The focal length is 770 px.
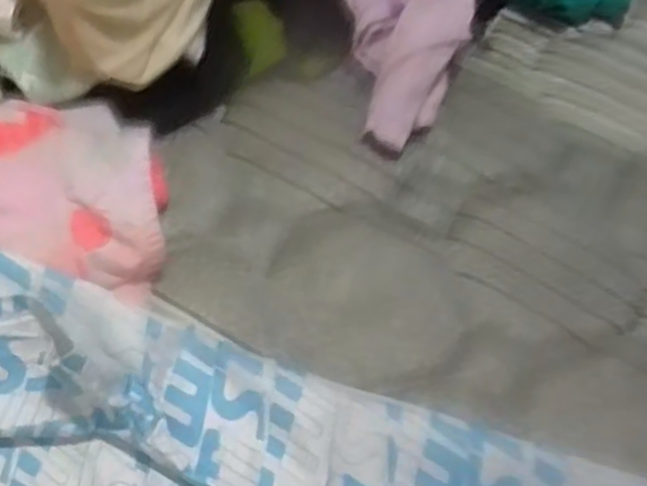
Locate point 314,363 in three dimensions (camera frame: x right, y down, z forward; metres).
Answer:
(-0.007, 0.073, 0.471)

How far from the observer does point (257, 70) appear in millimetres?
574

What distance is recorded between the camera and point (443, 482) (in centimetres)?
43.5

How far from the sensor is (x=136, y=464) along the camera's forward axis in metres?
0.414

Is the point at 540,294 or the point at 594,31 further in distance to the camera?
the point at 594,31

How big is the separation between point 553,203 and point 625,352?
0.112 metres

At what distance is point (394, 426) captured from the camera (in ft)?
1.437

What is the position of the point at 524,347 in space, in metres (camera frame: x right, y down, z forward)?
(0.120, 0.066, 0.508)

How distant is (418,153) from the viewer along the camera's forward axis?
57.0 cm

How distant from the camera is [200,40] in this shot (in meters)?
0.520

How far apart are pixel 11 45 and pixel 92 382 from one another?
0.857 feet

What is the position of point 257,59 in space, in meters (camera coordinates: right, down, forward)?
(-0.051, -0.131, 0.575)

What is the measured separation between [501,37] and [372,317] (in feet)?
0.917

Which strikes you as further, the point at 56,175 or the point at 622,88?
the point at 622,88

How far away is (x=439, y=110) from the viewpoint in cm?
58.8

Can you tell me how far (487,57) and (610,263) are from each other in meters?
0.186

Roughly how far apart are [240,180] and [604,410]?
267 millimetres

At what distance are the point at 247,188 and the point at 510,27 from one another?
267 mm

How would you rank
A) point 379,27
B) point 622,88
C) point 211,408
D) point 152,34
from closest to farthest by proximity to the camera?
point 211,408 → point 152,34 → point 379,27 → point 622,88

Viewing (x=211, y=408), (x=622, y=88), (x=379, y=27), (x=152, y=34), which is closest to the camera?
(x=211, y=408)

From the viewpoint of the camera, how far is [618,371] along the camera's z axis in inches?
20.55

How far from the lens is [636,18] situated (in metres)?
0.710
